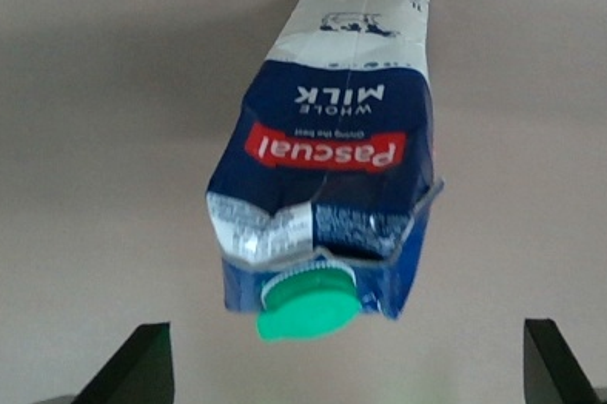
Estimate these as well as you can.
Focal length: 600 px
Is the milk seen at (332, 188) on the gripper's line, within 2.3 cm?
no
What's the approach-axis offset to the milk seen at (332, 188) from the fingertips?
29 mm
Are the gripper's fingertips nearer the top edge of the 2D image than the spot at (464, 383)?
yes
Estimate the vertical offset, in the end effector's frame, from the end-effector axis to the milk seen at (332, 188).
up by 33 mm
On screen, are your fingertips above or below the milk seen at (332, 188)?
below
